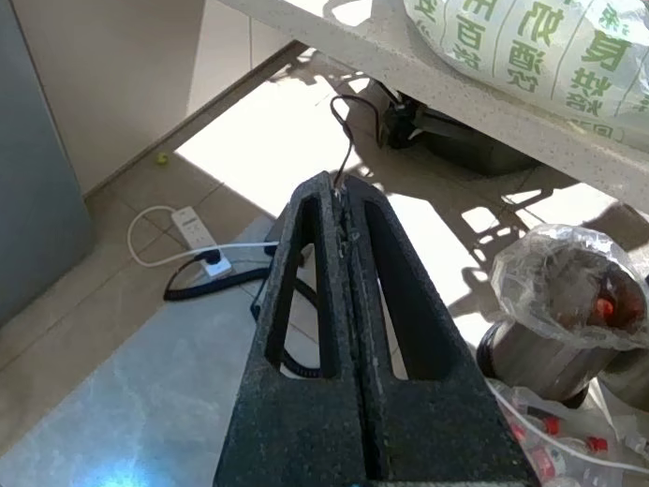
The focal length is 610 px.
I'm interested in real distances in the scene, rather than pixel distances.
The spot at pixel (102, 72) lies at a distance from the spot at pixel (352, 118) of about 74 centimeters.
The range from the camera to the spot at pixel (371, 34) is 56 centimeters.
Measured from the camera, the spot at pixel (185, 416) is 120 centimeters away.
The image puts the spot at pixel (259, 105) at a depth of 176 centimeters.
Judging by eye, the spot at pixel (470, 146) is 154 centimeters from the camera.
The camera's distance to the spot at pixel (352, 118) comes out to 174 centimeters.
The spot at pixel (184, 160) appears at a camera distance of 160 centimeters.
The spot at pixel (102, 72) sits 124 centimeters from the camera.
